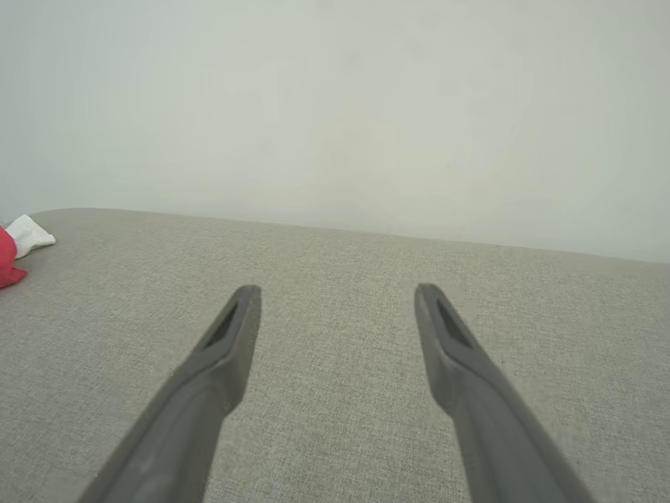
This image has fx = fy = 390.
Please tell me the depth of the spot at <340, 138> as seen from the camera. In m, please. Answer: Roughly 0.541 meters.
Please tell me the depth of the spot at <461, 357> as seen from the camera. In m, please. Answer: Roughly 0.079 meters.
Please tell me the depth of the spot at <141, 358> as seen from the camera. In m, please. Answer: Roughly 0.259 meters.
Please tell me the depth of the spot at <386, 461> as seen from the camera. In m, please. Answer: Roughly 0.190 meters.
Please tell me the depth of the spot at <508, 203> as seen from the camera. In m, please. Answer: Roughly 0.512 meters.
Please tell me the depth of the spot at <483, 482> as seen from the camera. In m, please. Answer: Roughly 0.062 meters.
